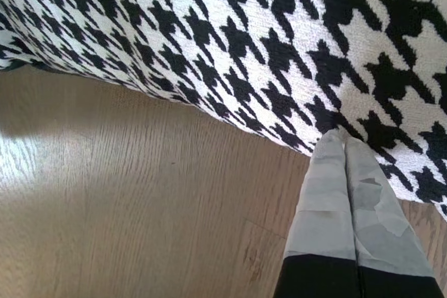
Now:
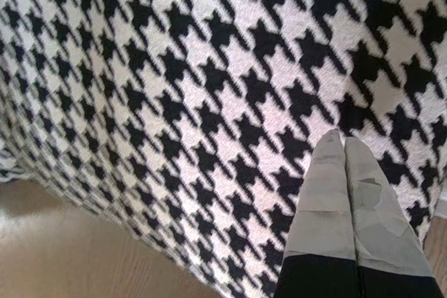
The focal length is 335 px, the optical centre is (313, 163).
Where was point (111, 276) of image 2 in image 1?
[114, 192]
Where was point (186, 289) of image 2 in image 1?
[196, 199]
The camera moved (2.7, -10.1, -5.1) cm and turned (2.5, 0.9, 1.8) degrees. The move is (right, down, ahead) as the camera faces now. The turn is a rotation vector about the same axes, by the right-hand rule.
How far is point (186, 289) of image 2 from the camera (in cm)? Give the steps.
Match in image 1: (196, 199)
Lens distortion: small
Corrected for the turn = (196, 199) rotated by (-2.5, -0.9, -1.8) degrees = (191, 218)
Shift in y = 218 - 289 = -71 px
Pixels from centre = 218 - 163 = 55 px
Depth = (focal length * move down - pixels from centre * move ahead) / shift = (335 * (-10.1) - 55 * (-5.1)) / (-71) = (-3383.5 - (-280.5)) / (-71) = -3103 / (-71) = 43.7 cm
